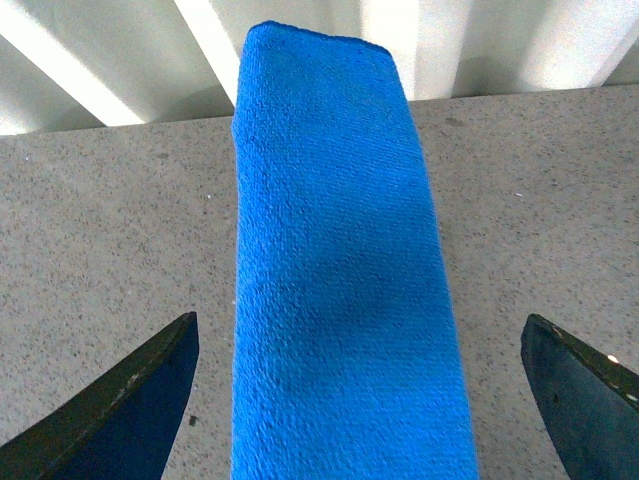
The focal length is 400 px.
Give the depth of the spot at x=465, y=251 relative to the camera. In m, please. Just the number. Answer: 0.311
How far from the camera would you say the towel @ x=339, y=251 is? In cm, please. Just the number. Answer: 16.8
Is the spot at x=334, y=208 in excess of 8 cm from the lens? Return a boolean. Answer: true
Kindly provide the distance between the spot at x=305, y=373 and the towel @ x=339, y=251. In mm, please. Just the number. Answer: 52
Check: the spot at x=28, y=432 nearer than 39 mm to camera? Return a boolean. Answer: false
